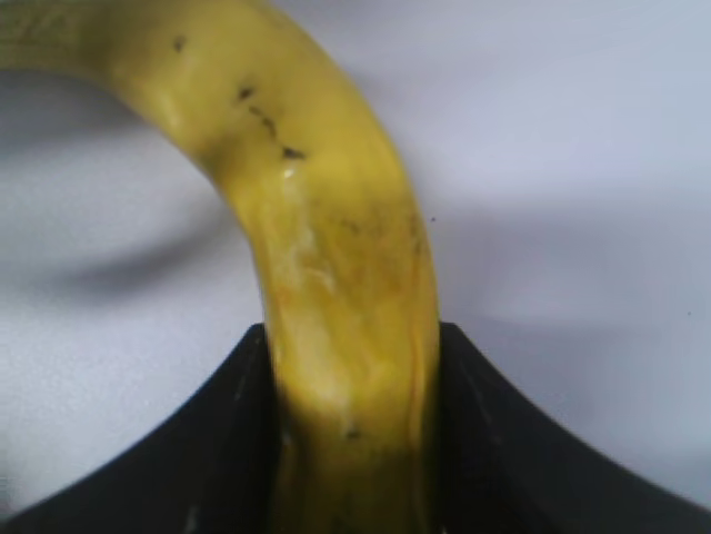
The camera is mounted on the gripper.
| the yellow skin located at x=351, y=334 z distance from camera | 3.5 inches |
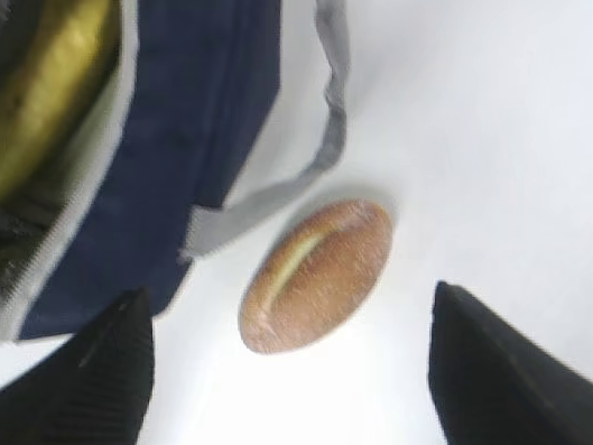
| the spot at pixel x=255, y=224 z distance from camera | 14.4 inches |
